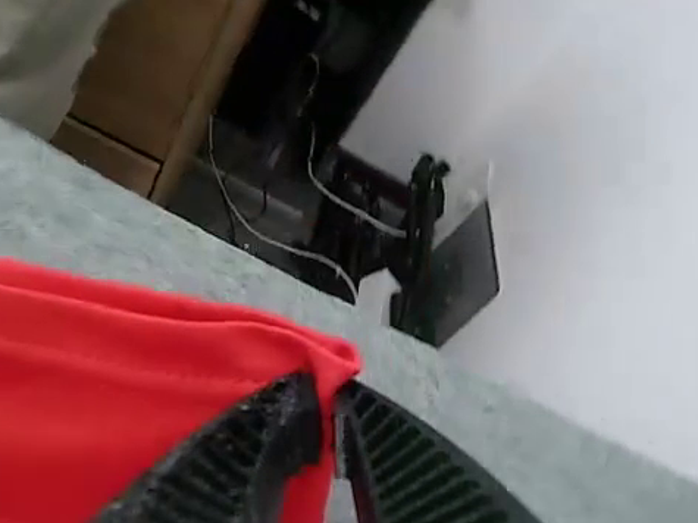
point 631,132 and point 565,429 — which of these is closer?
point 565,429

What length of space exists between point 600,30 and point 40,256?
0.92 meters

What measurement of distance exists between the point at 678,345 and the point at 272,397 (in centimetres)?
61.2

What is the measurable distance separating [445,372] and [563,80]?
792 mm

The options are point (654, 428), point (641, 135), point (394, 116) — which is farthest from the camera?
point (394, 116)

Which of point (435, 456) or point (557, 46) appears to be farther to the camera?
point (557, 46)

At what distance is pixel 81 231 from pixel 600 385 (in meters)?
0.56

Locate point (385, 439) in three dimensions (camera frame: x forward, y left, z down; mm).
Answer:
(109, -6, 29)

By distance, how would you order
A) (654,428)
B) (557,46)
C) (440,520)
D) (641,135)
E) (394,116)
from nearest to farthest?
1. (440,520)
2. (654,428)
3. (641,135)
4. (557,46)
5. (394,116)

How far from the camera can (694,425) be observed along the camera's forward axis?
58.4cm

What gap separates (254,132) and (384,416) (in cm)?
142.1

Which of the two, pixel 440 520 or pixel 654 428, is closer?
pixel 440 520

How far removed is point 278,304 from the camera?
0.39m

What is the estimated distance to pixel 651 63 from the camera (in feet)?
2.80

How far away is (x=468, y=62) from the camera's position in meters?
1.37

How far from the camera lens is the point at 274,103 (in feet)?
4.69

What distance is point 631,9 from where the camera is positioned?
944 mm

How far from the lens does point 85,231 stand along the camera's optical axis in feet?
1.21

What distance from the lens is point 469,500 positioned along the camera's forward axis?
0.303 ft

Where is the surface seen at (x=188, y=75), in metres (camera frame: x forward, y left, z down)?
(0.996, 0.237, -0.275)

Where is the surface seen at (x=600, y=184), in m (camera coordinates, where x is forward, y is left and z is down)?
(0.861, -0.325, -0.100)

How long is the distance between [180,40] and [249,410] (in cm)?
93.4

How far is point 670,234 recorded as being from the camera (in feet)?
2.31
